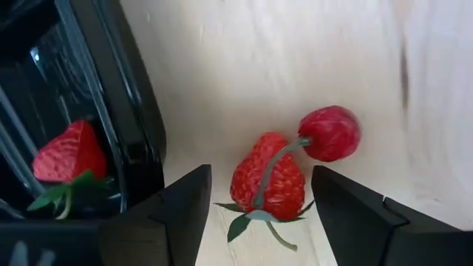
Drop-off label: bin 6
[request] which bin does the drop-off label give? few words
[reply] Bin 6
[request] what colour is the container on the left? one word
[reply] Black
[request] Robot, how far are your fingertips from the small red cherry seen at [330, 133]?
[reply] 3.7 centimetres
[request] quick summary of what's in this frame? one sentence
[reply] A dark gripper is over a pale surface with a strawberry and a small round red fruit that looks like a cherry, and another strawberry sits in a black container on the left.
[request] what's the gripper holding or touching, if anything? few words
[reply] Strawberry between the fingers, grip unclear
